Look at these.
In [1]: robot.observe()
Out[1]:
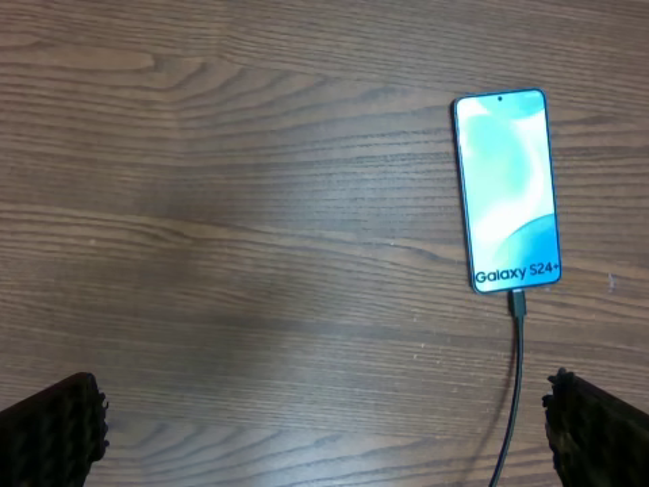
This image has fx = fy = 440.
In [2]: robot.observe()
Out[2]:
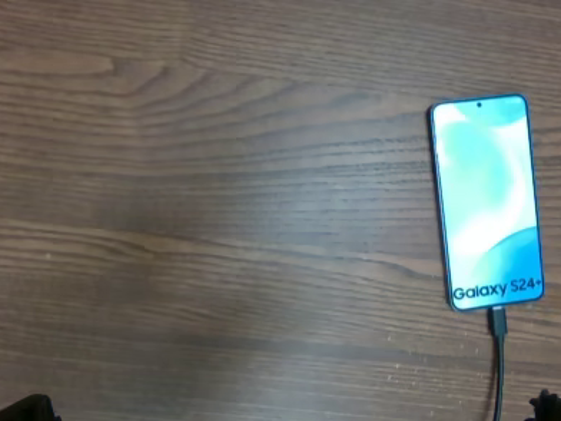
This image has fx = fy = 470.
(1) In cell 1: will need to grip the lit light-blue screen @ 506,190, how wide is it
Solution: 0.073 meters
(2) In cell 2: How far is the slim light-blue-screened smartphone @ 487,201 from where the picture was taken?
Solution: 0.348 meters
